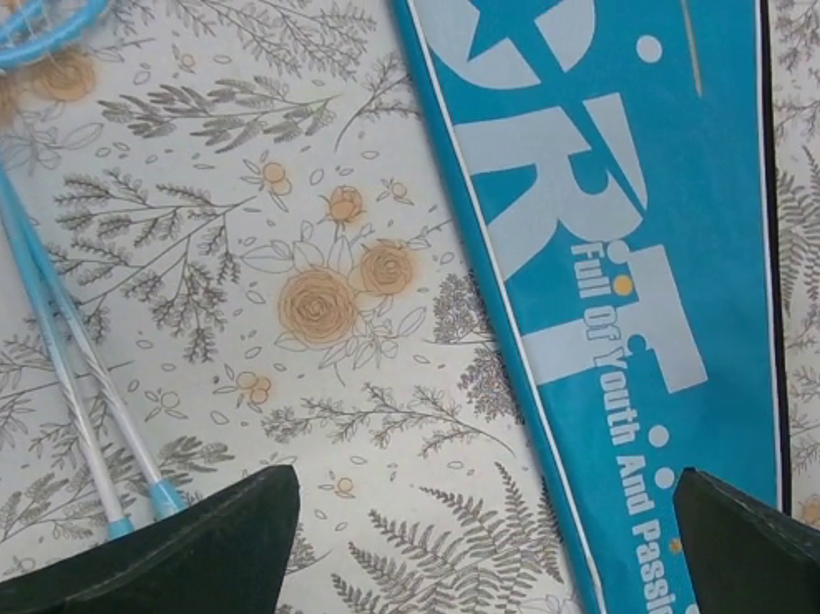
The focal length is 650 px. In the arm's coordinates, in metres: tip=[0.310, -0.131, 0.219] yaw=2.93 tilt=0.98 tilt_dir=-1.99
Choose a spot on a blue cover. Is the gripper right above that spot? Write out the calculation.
Blue cover: pixel (600, 145)
Going straight down, the gripper lands at: (381, 464)
Error right in the picture ≈ 0.116 m
Error up in the picture ≈ 0.178 m
Picture right, in the arm's axes = (cos(yaw), sin(yaw)) = (cos(2.93), sin(2.93)) = (-0.978, 0.210)
Picture up, in the arm's axes = (-sin(yaw), cos(yaw)) = (-0.210, -0.978)
Move = error right * picture right + error up * picture up = 0.116 * (-0.978, 0.210) + 0.178 * (-0.210, -0.978) = (-0.151, -0.150) m
New position = tip + move = (0.310, -0.131) + (-0.151, -0.150) = (0.159, -0.281) m
Length of the move = sqrt((-0.151)^2 + (-0.150)^2) = 0.213 m
Lined up (within 0.02 m)? 0.213 >= 0.02, so no
